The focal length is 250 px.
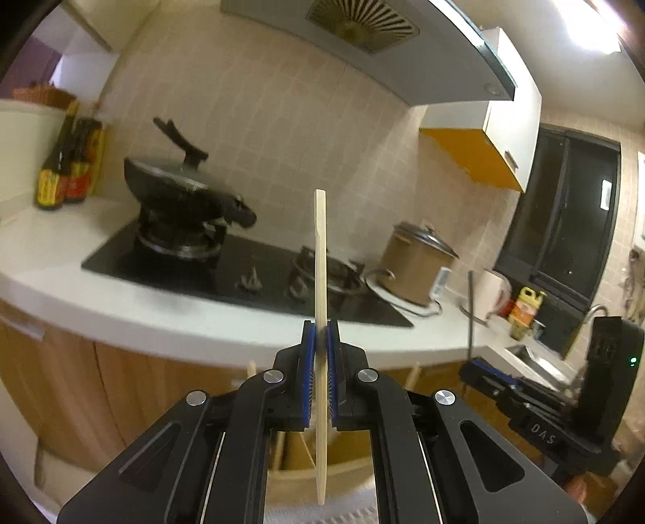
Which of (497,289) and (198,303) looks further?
(497,289)

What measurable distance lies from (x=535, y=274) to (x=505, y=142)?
801 mm

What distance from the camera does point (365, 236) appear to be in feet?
3.460

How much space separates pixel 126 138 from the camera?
1.769 ft

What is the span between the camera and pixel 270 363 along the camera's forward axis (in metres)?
0.344

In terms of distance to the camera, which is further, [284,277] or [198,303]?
[284,277]

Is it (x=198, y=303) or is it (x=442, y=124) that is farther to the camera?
(x=442, y=124)

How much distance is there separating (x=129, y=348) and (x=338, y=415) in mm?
327

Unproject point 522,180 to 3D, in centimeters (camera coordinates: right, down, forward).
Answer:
(98.1, -42.7, 86.3)

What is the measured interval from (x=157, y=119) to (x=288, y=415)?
0.523 meters

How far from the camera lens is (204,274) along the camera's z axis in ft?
1.395

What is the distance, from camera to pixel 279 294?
1.578ft

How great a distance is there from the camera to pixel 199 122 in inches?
24.87

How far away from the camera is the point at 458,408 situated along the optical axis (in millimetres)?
59

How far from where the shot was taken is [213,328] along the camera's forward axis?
306 millimetres

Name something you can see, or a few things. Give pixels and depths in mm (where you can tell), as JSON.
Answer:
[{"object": "sink tap", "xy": [594, 312]}, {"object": "range hood", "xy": [363, 36]}, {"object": "cupboard", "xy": [483, 132], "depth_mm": 665}, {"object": "dark window", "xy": [565, 209]}, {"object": "wok stand sauce bottles", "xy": [66, 169]}]

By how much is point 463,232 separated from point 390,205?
0.543 metres

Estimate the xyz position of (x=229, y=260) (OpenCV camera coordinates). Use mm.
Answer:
(-211, -17, 538)
